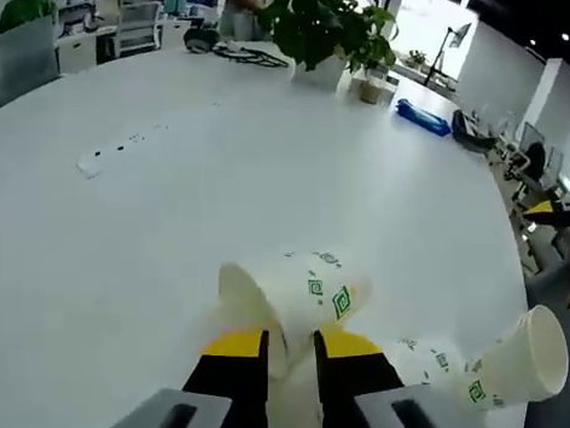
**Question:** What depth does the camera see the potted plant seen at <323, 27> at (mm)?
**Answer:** Somewhere near 475 millimetres.

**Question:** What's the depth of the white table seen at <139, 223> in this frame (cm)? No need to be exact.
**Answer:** The camera is 21 centimetres from the white table seen at <139, 223>.

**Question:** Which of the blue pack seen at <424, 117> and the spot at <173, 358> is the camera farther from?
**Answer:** The blue pack seen at <424, 117> is more distant.

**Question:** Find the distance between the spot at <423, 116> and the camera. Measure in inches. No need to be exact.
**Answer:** Its depth is about 24 inches.

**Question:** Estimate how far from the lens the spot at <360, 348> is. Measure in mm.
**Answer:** I'd say 90 millimetres.

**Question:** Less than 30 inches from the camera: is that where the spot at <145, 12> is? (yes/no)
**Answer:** No

